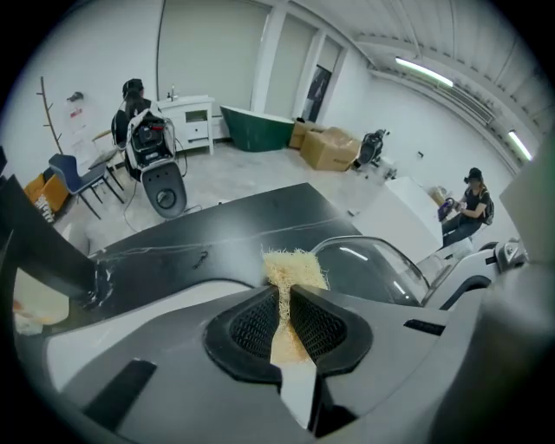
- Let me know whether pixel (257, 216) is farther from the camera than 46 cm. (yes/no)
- No
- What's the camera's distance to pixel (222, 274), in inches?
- 5.2 in
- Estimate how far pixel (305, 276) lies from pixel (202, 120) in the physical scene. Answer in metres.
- 2.124 m
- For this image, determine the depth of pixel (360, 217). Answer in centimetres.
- 128.6 cm
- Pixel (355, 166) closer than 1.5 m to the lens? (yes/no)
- No
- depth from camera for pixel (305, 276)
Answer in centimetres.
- 10.9 cm
